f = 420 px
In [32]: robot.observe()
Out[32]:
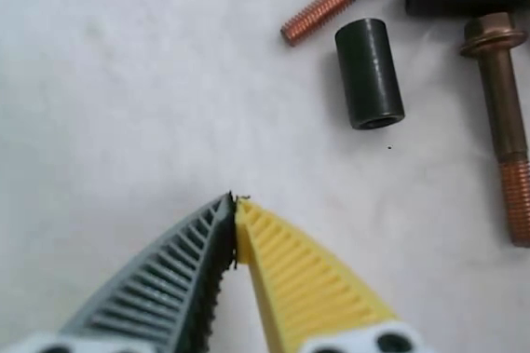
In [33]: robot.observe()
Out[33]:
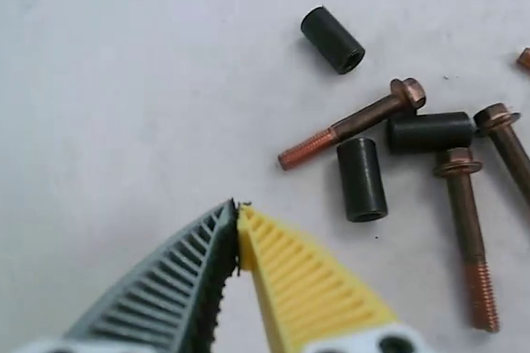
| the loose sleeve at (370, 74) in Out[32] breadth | 1.8 centimetres |
